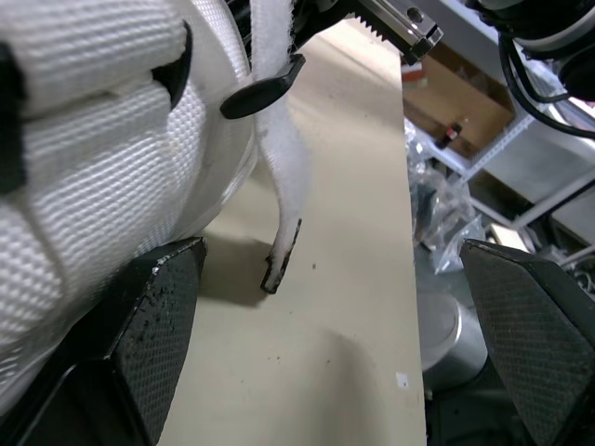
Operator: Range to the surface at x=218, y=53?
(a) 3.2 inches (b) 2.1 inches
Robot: a
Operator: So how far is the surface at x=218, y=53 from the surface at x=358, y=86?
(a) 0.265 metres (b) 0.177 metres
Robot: b
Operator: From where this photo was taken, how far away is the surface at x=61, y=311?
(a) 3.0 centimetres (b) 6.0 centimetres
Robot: b
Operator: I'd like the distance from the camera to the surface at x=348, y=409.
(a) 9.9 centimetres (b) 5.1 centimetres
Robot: a
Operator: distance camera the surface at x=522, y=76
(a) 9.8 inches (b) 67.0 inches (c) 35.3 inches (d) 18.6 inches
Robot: a
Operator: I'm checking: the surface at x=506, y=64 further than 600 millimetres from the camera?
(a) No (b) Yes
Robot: a
